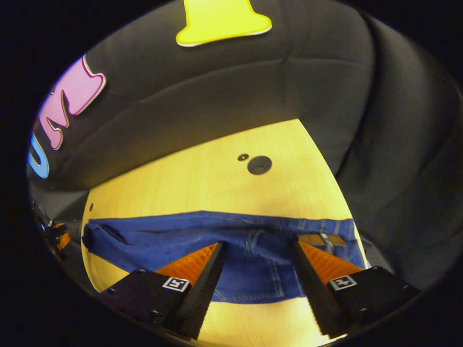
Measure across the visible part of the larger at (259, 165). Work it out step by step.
Actual size ~ 5.2 cm
Endpoints: (247, 165), (271, 165)
Apparent size = 271 - 247 = 24 px
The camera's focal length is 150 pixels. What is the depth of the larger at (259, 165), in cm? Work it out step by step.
Depth = focal length * actual size / apparent size = 150 * 5.2 / 24 = 32.5 cm
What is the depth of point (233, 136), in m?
0.410
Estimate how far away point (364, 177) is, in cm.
48.2
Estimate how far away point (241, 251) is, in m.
0.210
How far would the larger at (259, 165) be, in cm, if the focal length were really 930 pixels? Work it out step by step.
Depth = focal length * actual size / apparent size = 930 * 5.2 / 24 = 201.5 cm
